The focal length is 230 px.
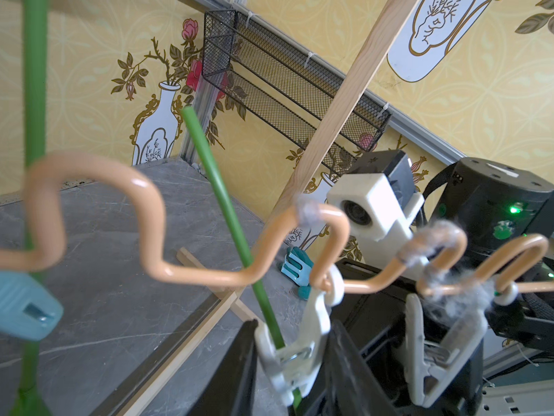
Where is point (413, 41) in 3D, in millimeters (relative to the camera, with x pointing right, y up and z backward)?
(284, 323, -459)

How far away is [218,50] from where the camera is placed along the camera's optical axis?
58.3 cm

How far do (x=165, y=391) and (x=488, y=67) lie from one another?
748mm

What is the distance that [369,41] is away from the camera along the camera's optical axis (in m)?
0.218

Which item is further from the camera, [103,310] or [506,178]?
[103,310]

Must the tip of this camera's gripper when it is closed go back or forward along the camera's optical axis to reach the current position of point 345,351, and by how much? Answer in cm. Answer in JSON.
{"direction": "back", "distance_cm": 2.1}

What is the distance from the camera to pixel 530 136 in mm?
428

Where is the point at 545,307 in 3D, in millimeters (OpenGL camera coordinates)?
(186, -64, -153)

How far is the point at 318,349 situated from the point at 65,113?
56.5 centimetres

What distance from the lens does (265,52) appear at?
0.548m

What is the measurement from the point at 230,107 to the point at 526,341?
2.313ft

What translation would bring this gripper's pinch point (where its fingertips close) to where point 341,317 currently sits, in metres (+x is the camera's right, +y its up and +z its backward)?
(0.035, -0.016, -0.047)

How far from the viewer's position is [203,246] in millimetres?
527

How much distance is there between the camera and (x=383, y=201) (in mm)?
104

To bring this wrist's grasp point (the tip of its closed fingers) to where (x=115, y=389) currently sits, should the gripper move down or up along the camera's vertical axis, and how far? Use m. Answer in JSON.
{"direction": "down", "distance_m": 0.165}

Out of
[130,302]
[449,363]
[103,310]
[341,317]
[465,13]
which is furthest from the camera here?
[465,13]

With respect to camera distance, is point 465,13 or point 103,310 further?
point 465,13

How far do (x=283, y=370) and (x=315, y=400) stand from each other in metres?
0.040

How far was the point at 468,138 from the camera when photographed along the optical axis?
47.0cm

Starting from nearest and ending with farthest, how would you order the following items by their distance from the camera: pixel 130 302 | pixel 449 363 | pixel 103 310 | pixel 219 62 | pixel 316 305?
pixel 316 305 < pixel 449 363 < pixel 103 310 < pixel 130 302 < pixel 219 62

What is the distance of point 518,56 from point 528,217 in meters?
0.484

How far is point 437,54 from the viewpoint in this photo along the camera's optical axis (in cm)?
44.9

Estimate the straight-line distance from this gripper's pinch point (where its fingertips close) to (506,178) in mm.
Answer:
154

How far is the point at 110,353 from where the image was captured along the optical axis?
1.081 feet

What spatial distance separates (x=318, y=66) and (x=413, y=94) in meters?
0.215

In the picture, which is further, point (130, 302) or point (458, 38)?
point (458, 38)

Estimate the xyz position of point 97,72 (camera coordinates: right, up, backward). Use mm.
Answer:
(-328, 232, -434)
